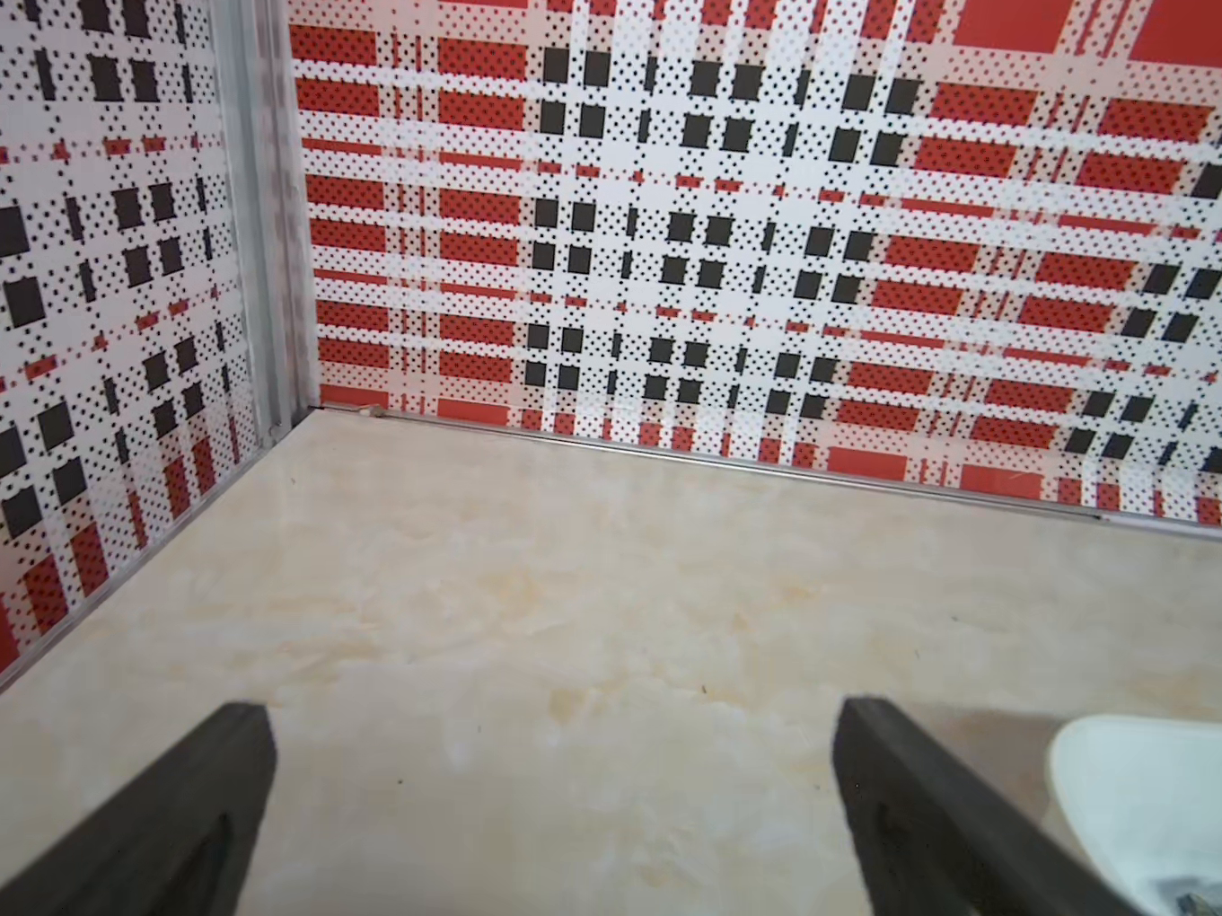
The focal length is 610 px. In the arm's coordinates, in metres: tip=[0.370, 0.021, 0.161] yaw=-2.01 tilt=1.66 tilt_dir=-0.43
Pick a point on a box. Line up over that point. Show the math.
Box: pixel (1218, 797)
Going straight down, the gripper lands: below the image
Error right in the image ≈ 0.259 m
Error up in the image ≈ 0.086 m
Image right, in the arm's axes = (cos(yaw), sin(yaw)) = (cos(-2.01), sin(-2.01)) = (-0.425, -0.905)
Image up, in the arm's axes = (-sin(yaw), cos(yaw)) = (0.905, -0.425)
Move = error right × image right + error up × image up = 0.259 × (-0.425, -0.905) + 0.086 × (0.905, -0.425) = (-0.032, -0.271) m
Target = tip + move = (0.370, 0.021) + (-0.032, -0.271) = (0.338, -0.250) m
Distance to move = √((-0.032)² + (-0.271)²) = 0.273 m
Lined up to begin with (within 0.02 m)? 0.273 ≥ 0.02, so no
